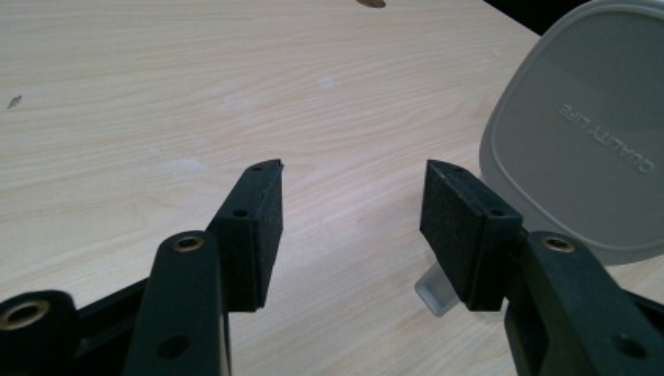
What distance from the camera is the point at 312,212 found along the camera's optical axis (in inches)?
9.66

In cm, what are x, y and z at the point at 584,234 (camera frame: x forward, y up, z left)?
(12.6, -1.7, -9.4)

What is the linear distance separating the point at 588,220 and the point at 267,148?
21.7 cm

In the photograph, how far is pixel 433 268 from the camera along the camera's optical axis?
18.1 centimetres

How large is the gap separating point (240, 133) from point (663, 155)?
254 millimetres

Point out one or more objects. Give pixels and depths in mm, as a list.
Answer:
- grey plastic lid (588, 133): 121 mm

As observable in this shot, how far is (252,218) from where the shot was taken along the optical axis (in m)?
0.079

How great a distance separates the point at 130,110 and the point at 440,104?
299 mm

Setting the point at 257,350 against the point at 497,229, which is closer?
the point at 497,229

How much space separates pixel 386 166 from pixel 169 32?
0.273 metres

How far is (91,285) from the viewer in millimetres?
186

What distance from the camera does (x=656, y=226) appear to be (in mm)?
111

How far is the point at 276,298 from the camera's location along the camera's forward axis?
201 millimetres

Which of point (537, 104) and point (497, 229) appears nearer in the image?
point (497, 229)

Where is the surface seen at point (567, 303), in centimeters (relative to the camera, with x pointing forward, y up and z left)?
(5.7, -1.9, -4.0)

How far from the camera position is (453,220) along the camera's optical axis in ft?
0.308

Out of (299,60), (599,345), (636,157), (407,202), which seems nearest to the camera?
(599,345)

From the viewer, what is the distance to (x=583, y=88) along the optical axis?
0.120m
